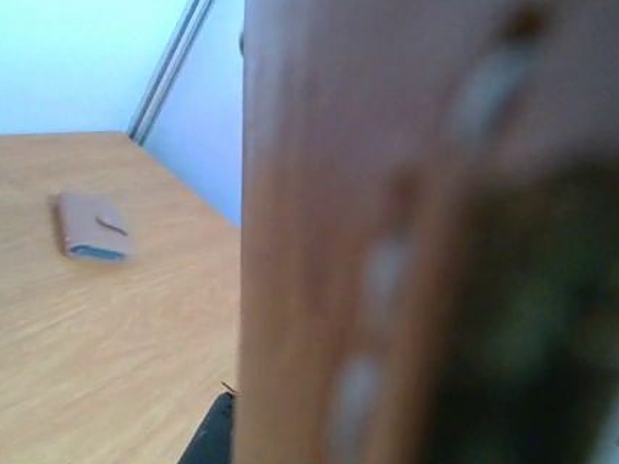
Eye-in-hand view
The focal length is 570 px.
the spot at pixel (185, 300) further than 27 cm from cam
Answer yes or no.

Yes

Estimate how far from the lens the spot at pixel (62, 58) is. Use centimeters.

74.3 cm

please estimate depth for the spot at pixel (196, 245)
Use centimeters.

77.9 cm

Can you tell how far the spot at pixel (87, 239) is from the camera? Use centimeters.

61.8 cm

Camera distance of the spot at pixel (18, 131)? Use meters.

0.756 m

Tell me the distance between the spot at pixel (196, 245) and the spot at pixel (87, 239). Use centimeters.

18.6 cm

